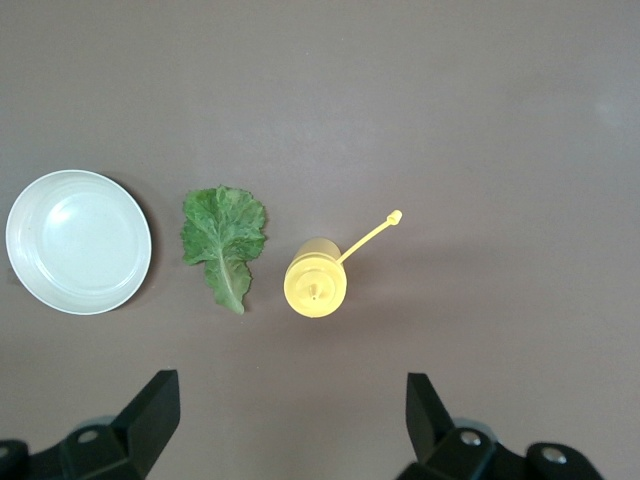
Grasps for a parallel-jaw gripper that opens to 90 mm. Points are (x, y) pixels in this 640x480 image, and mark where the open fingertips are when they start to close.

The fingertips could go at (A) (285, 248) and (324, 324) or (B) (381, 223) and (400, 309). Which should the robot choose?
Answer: A

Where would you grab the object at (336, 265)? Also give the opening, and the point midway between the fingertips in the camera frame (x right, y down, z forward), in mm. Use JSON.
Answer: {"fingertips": [[283, 258], [344, 307]], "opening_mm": 81, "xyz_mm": [-8, 42, 401]}

